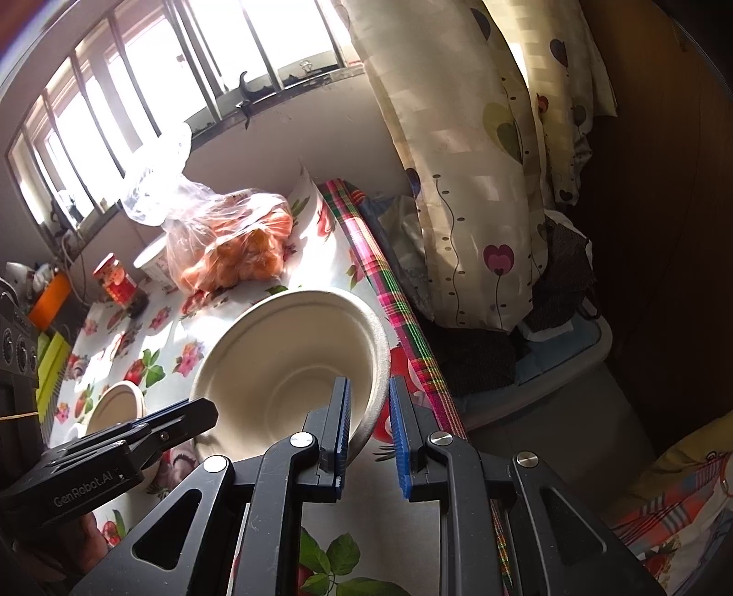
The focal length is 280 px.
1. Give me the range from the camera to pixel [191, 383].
25.9 cm
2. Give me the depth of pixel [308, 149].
50.1 cm
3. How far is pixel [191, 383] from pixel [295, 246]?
22.7 cm
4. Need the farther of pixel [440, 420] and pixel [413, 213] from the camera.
pixel [413, 213]
